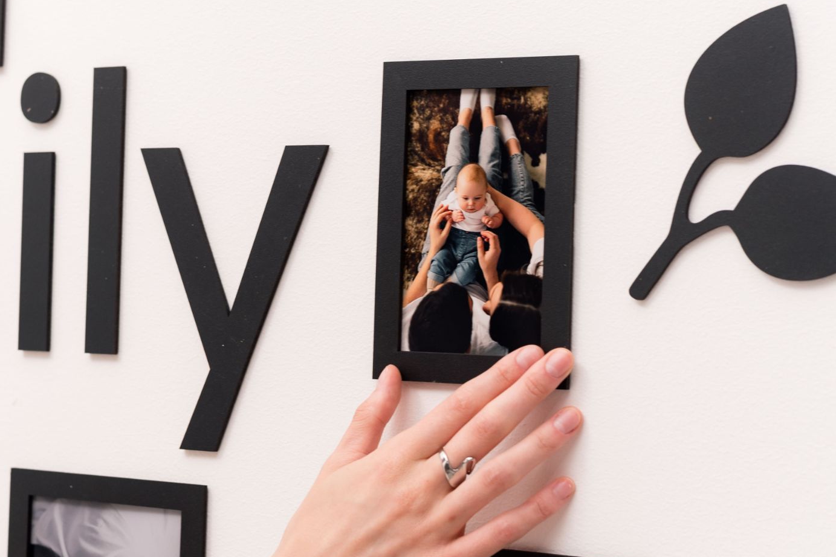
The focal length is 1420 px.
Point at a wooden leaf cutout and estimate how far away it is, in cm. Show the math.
Pixel: (743, 86)
Opposite edges: (712, 157), (782, 6)
Span in pixels = sqrt((782 - 712)^2 + (157 - 6)^2) = 166 px
True span: about 7.8 cm
Distance from the camera = focal length * true span / span in pixels = 1420 * 7.8 / 166 = 66.7 cm
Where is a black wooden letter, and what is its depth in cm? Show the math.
Pixel: (205, 280)
Opposite edges: (208, 450), (287, 149)
Span in pixels = sqrt((287 - 208)^2 + (450 - 149)^2) = 311 px
True span: about 16.3 cm
Distance from the camera = focal length * true span / span in pixels = 1420 * 16.3 / 311 = 74.4 cm
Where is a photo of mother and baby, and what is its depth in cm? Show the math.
Pixel: (476, 245)
Opposite edges: (466, 351), (495, 90)
Span in pixels = sqrt((495 - 466)^2 + (351 - 90)^2) = 263 px
True span: about 13.0 cm
Distance from the camera = focal length * true span / span in pixels = 1420 * 13.0 / 263 = 70.2 cm
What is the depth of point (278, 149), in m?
0.73
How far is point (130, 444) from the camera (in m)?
0.76
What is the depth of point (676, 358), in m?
0.68
